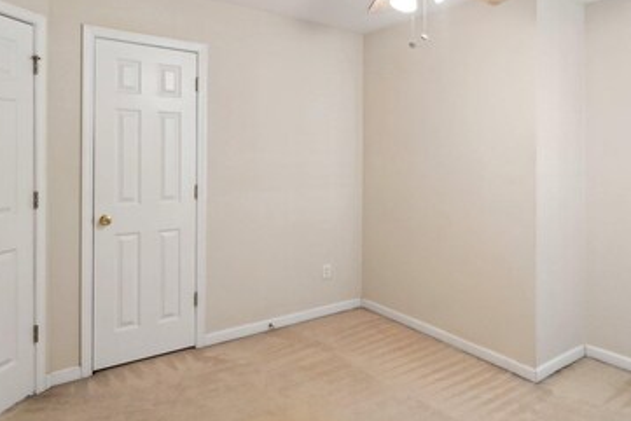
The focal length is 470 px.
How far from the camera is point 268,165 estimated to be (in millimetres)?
3786

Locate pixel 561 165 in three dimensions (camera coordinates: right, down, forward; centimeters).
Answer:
(165, -30, 290)

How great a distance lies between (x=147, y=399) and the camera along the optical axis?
2.96 meters

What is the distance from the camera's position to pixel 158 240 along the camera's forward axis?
3402 millimetres

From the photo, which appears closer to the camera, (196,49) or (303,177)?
(196,49)

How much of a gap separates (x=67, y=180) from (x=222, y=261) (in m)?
1.16

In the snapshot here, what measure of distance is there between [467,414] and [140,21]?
313cm

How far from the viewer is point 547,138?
110 inches

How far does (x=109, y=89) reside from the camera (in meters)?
3.10

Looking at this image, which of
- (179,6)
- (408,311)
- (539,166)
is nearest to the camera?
(539,166)

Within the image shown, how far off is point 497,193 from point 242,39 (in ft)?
7.20

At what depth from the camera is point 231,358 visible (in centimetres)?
343

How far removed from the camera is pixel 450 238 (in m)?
3.46

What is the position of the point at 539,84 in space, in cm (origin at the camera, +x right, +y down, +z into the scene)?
(142, -80, 271)

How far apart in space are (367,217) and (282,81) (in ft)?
4.74

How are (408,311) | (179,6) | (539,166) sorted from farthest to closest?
(408,311)
(179,6)
(539,166)

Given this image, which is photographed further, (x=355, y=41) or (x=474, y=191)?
(x=355, y=41)

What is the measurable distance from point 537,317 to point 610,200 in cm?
95

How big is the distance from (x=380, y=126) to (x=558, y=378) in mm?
2341

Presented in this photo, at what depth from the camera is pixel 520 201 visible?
2.90m

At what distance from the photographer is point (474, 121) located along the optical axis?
3163mm

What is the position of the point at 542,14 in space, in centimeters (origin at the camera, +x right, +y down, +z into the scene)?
(144, -124, 266)
